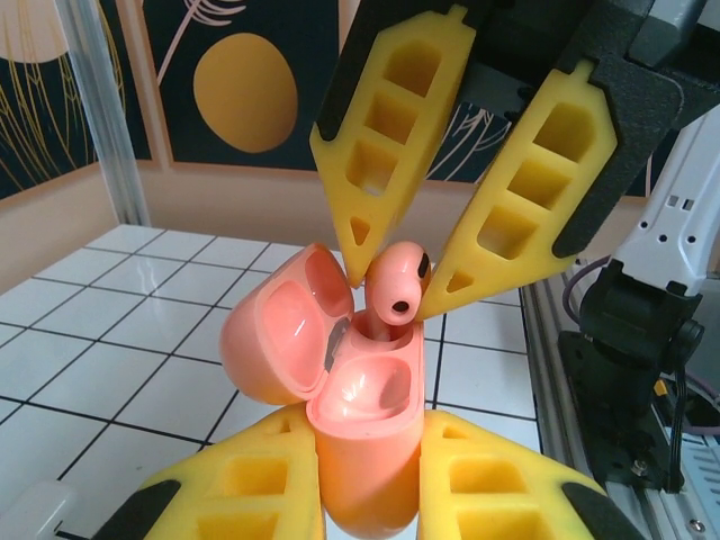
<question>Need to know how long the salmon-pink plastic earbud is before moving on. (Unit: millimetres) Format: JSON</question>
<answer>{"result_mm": 20}</answer>
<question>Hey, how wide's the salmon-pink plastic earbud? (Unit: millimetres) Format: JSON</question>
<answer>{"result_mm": 14}</answer>
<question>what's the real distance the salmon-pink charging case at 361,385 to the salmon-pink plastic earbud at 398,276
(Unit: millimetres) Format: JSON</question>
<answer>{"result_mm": 27}</answer>
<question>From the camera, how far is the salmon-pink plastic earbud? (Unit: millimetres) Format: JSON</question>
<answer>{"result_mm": 103}</answer>
